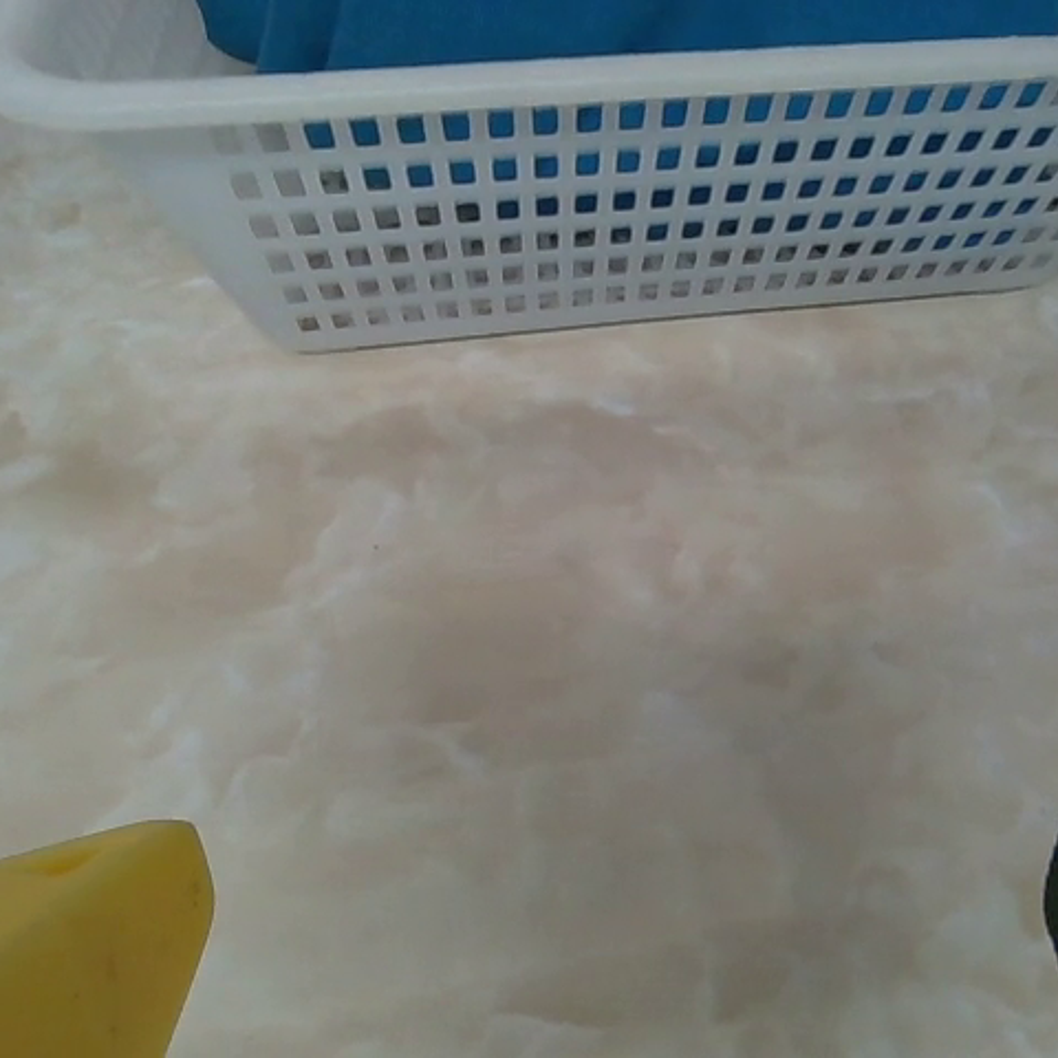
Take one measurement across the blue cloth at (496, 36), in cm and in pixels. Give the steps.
Real size: about 24.9 cm
Endpoints: (210, 36), (995, 36)
Apparent size = 995 - 210 = 785 px
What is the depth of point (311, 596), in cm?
22.9
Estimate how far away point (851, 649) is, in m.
0.225
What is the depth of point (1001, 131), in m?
0.239
